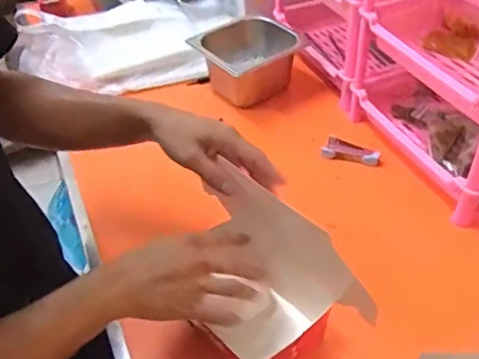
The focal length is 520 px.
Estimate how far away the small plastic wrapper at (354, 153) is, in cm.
84.9
